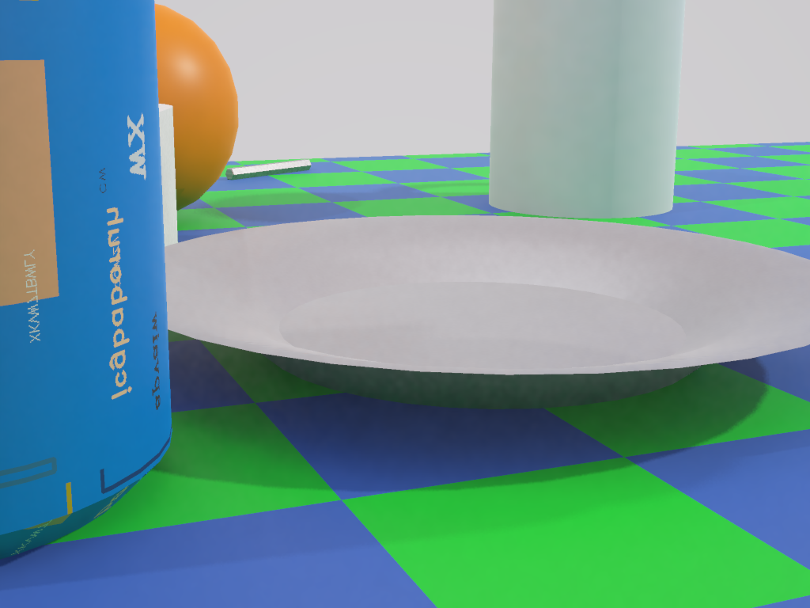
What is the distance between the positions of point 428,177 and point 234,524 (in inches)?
15.64

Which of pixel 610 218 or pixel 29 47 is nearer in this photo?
pixel 29 47

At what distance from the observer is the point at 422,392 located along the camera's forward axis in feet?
0.663

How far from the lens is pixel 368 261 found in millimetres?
295

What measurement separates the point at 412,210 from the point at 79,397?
304mm

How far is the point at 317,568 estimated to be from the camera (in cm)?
14.4

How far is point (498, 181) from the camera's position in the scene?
44.4cm

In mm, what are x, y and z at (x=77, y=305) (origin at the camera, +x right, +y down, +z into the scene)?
(-41, 0, 141)

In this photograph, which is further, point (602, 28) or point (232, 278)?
point (602, 28)

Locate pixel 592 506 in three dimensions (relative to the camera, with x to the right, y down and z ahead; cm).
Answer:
(2.7, 2.9, 16.4)

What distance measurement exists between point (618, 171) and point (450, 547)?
11.49 inches

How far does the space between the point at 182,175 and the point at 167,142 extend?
7.1 centimetres

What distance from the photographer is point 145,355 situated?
156 millimetres

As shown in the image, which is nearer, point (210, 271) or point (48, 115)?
point (48, 115)

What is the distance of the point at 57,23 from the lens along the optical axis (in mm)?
133

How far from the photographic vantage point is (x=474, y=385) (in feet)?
0.646

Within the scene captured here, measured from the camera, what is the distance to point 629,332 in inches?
9.63

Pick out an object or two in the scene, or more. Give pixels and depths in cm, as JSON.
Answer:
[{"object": "plate", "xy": [487, 305], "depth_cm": 26.7}]
